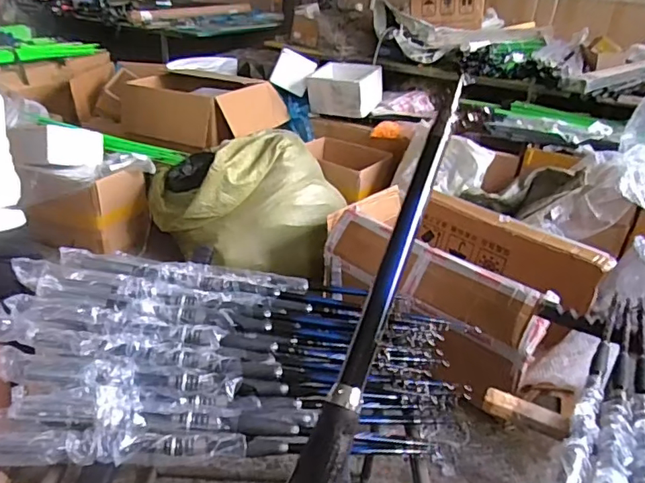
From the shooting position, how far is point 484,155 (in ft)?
6.618

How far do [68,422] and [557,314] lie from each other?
34.37 inches

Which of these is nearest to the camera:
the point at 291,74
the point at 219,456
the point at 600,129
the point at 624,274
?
the point at 219,456

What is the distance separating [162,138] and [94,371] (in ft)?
5.609

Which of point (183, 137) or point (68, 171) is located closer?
point (68, 171)

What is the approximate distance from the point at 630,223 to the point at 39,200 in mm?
2150

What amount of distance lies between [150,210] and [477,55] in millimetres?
1619

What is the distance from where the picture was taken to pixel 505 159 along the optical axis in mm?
2005

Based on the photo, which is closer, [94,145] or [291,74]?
[94,145]

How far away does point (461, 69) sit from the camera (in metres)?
2.378

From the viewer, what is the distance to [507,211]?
76.58 inches

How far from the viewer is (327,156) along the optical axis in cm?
253.8

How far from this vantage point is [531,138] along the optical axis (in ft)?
6.471

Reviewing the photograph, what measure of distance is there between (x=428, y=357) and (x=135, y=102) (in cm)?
196.3

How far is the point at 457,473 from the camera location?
1.313 meters

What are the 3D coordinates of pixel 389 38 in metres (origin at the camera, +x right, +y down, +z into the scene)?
(0.319, -0.970, 2.454)

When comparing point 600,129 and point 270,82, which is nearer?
point 600,129

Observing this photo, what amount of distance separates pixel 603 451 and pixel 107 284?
2.732 ft

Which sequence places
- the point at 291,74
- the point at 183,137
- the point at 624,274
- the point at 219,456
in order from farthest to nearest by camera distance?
the point at 291,74, the point at 183,137, the point at 624,274, the point at 219,456

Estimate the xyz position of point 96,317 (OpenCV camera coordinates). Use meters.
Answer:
(-0.370, 0.125, 0.842)

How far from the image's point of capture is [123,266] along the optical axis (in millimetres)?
993

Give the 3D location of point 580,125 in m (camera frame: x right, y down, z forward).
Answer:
(1.059, -0.475, 2.107)

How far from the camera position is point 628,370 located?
85.7cm
